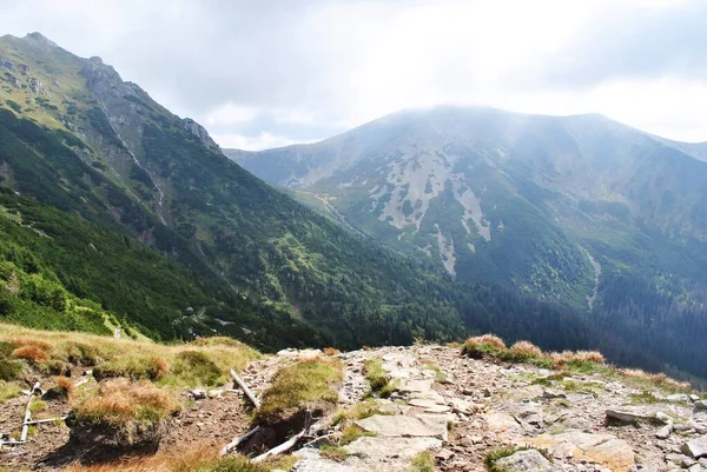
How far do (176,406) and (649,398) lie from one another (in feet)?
51.6

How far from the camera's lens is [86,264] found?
77.9m

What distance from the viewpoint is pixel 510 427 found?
12078 millimetres

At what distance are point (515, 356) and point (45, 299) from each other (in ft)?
166

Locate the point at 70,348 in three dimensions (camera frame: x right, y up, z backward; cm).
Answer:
(-1363, -544, -2017)

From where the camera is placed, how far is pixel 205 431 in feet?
45.6

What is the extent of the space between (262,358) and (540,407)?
17687 millimetres

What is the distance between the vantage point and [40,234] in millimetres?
79688

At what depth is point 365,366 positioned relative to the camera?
20016mm

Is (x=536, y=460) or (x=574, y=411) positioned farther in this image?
(x=574, y=411)

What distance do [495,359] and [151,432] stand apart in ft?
54.7

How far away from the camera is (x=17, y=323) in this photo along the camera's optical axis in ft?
121

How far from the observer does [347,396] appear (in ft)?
51.1

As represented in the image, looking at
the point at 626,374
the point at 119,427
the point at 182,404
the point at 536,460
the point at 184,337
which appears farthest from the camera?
the point at 184,337

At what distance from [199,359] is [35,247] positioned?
6404 centimetres

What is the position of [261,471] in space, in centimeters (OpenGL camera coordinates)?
(-190, -485, -862)

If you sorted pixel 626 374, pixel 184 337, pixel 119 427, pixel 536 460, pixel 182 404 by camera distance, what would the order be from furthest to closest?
1. pixel 184 337
2. pixel 626 374
3. pixel 182 404
4. pixel 119 427
5. pixel 536 460

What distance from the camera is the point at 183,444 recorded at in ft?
42.0

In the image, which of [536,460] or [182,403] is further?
[182,403]

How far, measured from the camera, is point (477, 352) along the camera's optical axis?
23.1 metres

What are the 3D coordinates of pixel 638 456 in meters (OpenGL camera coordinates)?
(6.55, -5.07, -9.66)

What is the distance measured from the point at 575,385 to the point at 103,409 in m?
16.2

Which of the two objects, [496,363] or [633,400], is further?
[496,363]
